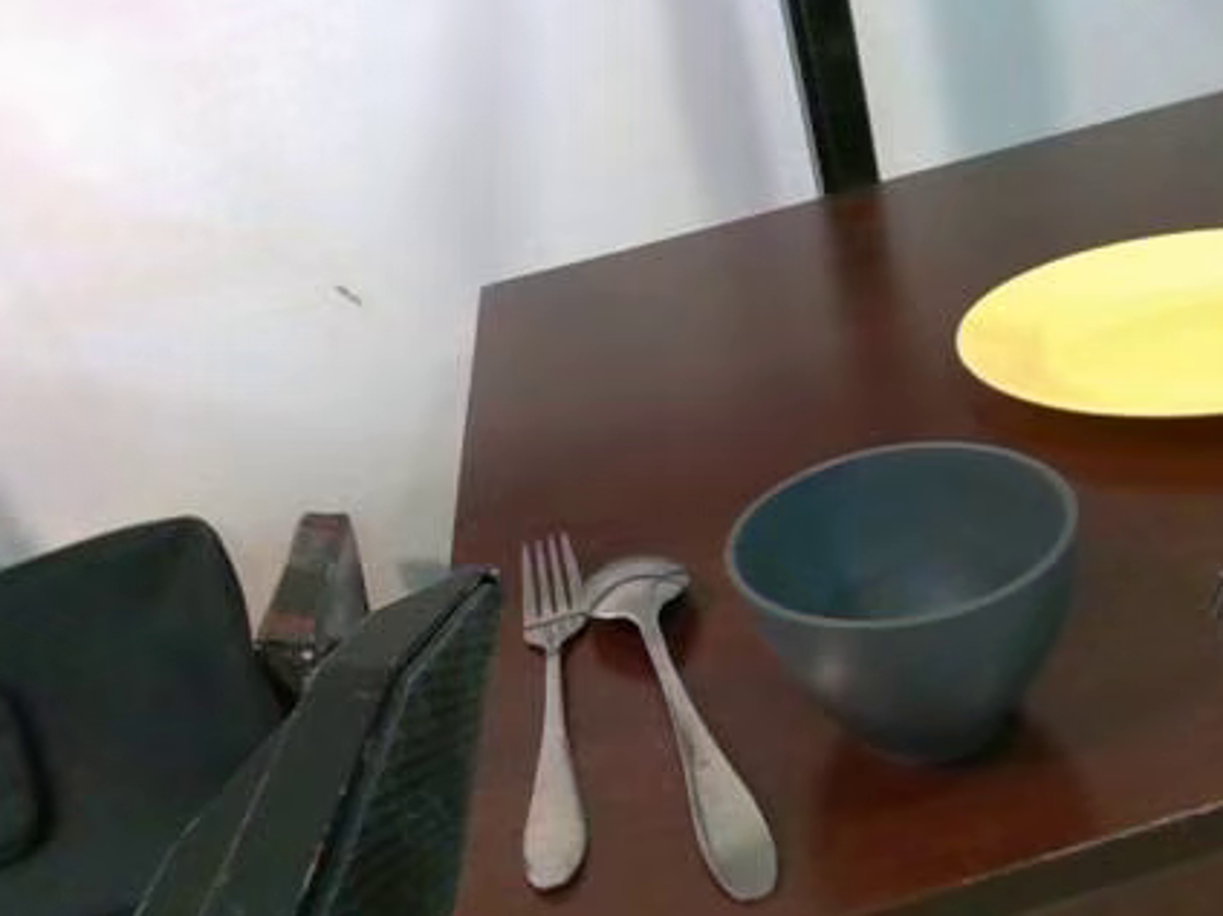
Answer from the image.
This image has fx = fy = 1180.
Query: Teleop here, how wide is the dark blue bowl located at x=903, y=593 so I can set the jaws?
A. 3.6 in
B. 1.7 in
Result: A
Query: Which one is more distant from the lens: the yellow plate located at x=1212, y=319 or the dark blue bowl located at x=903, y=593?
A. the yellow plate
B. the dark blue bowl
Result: A
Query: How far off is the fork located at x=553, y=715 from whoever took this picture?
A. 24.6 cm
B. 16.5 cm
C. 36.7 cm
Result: C
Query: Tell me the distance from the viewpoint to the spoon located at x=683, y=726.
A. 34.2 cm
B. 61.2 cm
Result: A
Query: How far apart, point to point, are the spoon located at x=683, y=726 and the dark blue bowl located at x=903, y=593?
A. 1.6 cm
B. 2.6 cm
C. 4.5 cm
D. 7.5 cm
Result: D
